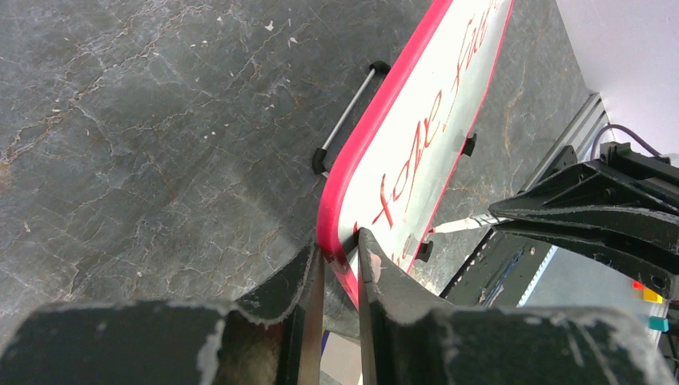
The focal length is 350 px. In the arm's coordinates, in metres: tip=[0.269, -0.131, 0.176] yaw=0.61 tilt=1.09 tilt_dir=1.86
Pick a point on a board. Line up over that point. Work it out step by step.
Board: pixel (399, 156)
Going straight down, the gripper lands at: (237, 236)
Gap right in the image: about 0.026 m
Gap up in the image: about 0.037 m
Image right, in the arm's axes = (cos(yaw), sin(yaw)) = (cos(0.61), sin(0.61)) = (0.820, 0.573)
Image up, in the arm's axes = (-sin(yaw), cos(yaw)) = (-0.573, 0.820)
Move = gap right * image right + gap up * image up = 0.026 * (0.820, 0.573) + 0.037 * (-0.573, 0.820) = (0.000, 0.045) m
Target = tip + move = (0.269, -0.131) + (0.000, 0.045) = (0.269, -0.086) m
Distance to move = sqrt(0.000^2 + 0.045^2) = 0.045 m
Already lined up (within 0.02 m)? 0.045 >= 0.02, so no
